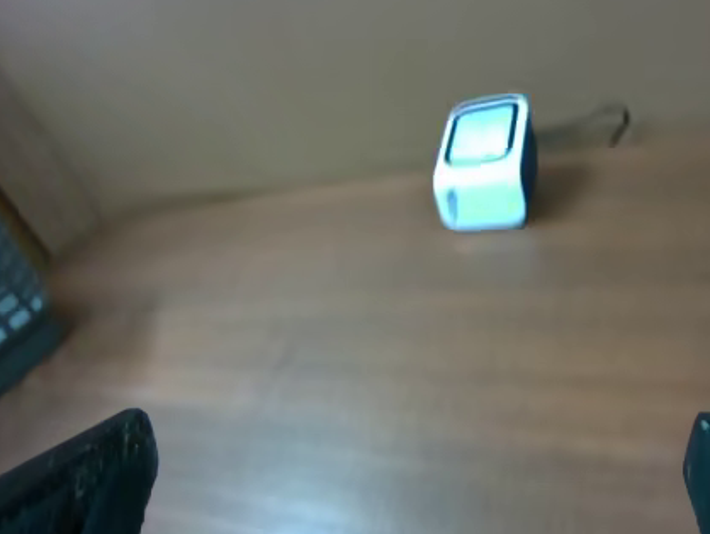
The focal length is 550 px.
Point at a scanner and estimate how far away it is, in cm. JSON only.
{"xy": [483, 164], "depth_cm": 52.8}
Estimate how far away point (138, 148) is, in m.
0.90
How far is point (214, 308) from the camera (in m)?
0.60
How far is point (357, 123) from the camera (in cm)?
72.3
